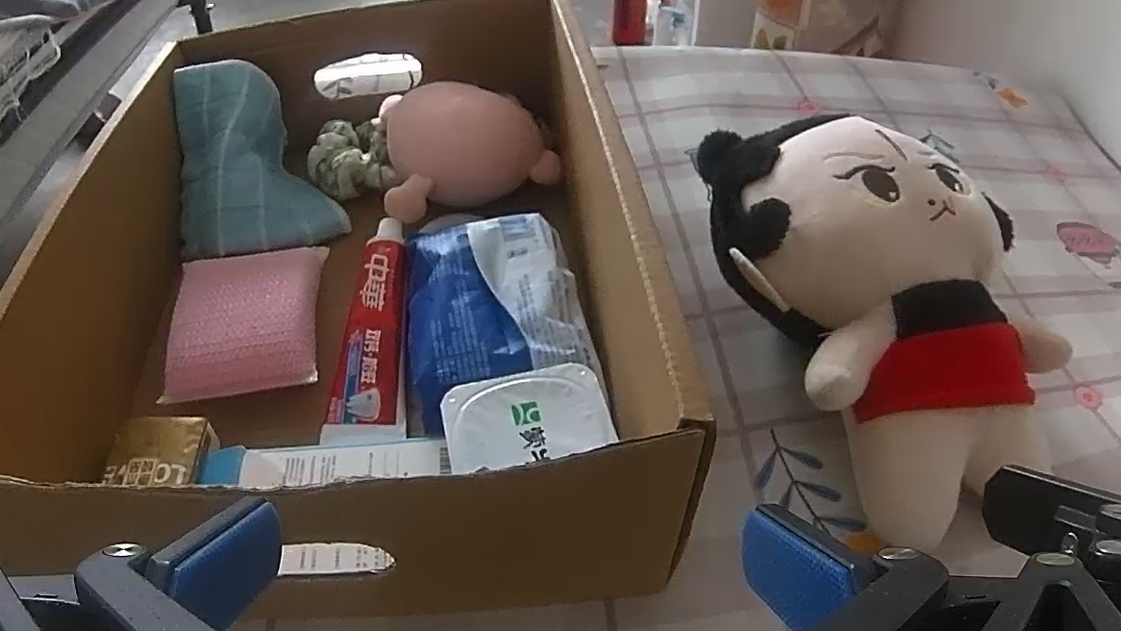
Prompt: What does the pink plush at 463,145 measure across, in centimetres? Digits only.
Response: 9.3

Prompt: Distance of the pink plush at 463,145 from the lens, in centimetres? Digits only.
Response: 41.1

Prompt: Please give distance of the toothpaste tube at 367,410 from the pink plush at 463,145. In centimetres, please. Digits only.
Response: 17.0

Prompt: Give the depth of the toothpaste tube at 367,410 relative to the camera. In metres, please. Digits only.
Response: 0.334

